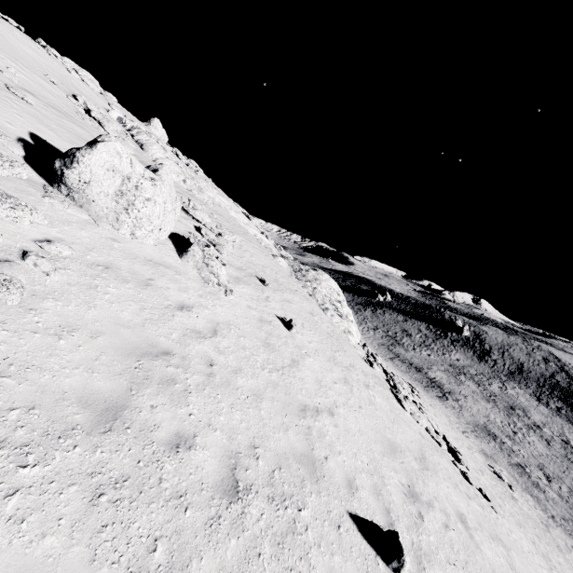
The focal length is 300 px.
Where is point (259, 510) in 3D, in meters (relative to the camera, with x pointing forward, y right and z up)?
(4.86, -0.44, -3.60)

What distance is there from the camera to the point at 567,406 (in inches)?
2310

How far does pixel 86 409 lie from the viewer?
438cm

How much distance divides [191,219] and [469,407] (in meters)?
46.9

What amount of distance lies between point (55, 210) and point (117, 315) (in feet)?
12.6

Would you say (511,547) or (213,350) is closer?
(213,350)

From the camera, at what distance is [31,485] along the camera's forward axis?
3325 millimetres

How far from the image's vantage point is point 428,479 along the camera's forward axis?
1004cm

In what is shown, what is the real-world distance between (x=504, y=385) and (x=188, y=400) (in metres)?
73.6

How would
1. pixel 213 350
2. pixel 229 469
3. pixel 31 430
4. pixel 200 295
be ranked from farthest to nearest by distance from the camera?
pixel 200 295 → pixel 213 350 → pixel 229 469 → pixel 31 430

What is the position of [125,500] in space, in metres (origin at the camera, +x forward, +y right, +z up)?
(3.79, -2.04, -2.70)

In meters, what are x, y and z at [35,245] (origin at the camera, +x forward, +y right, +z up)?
(6.31, -5.34, 0.88)

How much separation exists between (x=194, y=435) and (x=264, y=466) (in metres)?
1.49

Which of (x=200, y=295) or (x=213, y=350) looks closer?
(x=213, y=350)

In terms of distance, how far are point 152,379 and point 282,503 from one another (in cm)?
320

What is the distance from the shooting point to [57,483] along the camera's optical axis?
3493 millimetres

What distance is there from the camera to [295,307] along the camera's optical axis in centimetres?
1604

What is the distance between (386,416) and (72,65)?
35.5 m

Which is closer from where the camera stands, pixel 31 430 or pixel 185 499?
pixel 31 430

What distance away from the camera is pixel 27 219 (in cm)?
656

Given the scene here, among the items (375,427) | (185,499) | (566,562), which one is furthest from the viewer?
(566,562)

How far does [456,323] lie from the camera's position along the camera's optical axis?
256 ft

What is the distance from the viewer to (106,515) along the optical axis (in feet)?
11.6
